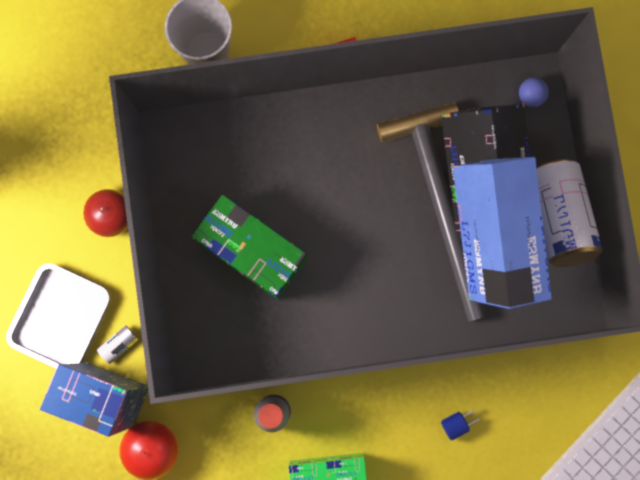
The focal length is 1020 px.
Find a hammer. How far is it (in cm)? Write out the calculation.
Location: (436, 188)
Edge pixels: (416, 113), (473, 319)
Size in the image = √((473 - 416)² + (319 - 113)²) = 214 px
Physical size ≈ 28.8 cm
Depth = focal length × physical size / size in the image = 1020 × 28.8 / 214 = 137.3 cm
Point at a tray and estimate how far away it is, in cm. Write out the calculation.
Location: (59, 317)
Edge pixels: (39, 359), (79, 276)
Size in the image = √((79 - 39)² + (359 - 276)²) = 92 px
Physical size ≈ 12.2 cm
Depth = focal length × physical size / size in the image = 1020 × 12.2 / 92 = 135.3 cm
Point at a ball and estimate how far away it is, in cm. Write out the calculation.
Location: (533, 92)
Edge pixels: (519, 92), (548, 92)
Size in the image = 548 - 519 = 29 px
Physical size ≈ 3.9 cm
Depth = focal length × physical size / size in the image = 1020 × 3.9 / 29 = 137.2 cm
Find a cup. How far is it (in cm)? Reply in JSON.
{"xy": [199, 30], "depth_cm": 141.1}
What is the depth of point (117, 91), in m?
1.25
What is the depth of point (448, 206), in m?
1.37
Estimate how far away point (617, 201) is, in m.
1.25
